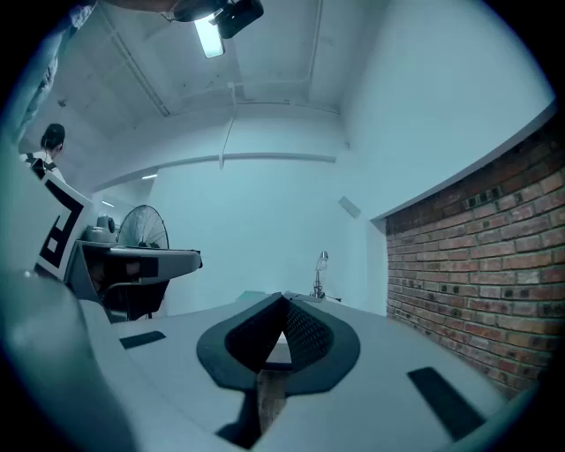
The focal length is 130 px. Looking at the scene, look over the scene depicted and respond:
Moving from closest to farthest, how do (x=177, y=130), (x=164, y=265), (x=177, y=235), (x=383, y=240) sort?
(x=164, y=265), (x=383, y=240), (x=177, y=235), (x=177, y=130)

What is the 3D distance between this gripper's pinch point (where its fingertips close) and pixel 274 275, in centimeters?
102.4

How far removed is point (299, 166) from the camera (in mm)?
1305

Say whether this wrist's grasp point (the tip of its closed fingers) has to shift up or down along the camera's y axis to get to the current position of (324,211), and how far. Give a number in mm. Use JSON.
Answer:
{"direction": "up", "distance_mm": 197}

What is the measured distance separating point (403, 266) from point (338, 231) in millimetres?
592

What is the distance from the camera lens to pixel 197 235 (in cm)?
113.4

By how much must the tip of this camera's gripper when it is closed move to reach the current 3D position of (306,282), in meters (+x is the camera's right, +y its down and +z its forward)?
(0.206, 0.405, 0.949)

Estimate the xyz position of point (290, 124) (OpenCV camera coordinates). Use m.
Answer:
(0.096, -1.217, 1.362)

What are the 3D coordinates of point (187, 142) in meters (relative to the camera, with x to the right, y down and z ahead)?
(-1.218, -1.082, 1.326)

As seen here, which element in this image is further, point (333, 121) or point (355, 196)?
point (333, 121)

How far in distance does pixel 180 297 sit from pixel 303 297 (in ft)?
4.818

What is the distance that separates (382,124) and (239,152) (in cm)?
133.0

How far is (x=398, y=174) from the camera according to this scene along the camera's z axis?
0.661 meters

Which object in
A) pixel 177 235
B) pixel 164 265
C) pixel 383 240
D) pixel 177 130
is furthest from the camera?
pixel 177 130

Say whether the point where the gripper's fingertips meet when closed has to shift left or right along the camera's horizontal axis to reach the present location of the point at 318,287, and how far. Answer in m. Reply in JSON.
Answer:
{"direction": "right", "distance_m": 0.279}

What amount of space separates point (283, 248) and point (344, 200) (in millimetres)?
682

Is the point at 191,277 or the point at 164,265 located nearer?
the point at 164,265

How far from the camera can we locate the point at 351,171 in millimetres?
1123

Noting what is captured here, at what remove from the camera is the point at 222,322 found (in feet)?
0.203

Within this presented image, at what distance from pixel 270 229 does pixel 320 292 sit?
65.3cm

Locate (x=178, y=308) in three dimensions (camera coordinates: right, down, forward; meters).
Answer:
(-0.998, 0.783, 0.969)

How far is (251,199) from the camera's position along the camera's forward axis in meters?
1.217

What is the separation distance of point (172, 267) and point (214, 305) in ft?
3.922

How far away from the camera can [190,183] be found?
125.8cm

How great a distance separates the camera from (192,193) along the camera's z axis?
123.0 centimetres

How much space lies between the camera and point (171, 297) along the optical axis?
0.991 metres
